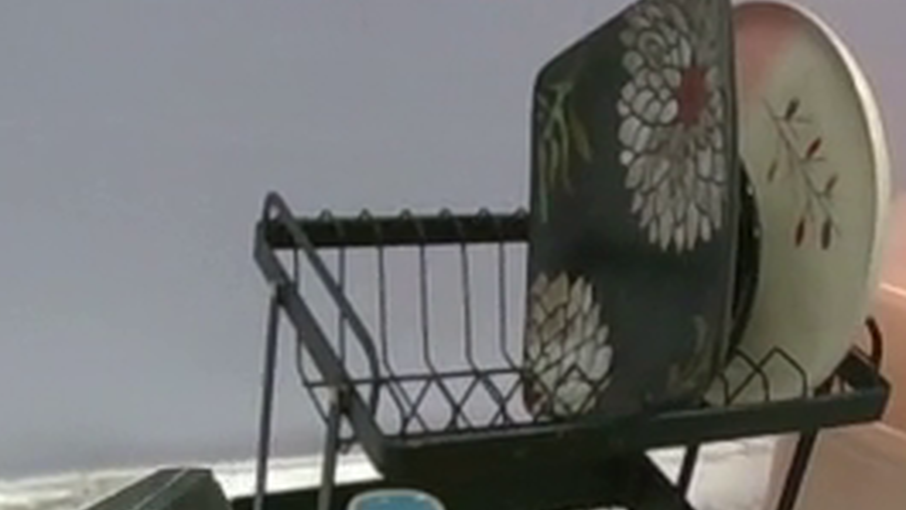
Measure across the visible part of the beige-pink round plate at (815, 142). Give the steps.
True size: about 17.0 cm
Edges: (806, 379), (813, 20)
Size in the image = sqrt((813 - 806)^2 + (379 - 20)^2) = 359 px
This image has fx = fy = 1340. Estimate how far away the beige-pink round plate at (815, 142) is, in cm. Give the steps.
Depth = focal length * true size / size in the image = 1340 * 17.0 / 359 = 63.5 cm
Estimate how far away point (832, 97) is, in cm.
62.4
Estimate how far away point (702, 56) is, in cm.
56.8
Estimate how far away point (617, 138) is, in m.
0.64
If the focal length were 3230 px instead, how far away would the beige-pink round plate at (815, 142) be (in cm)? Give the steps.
Depth = focal length * true size / size in the image = 3230 * 17.0 / 359 = 153.0 cm
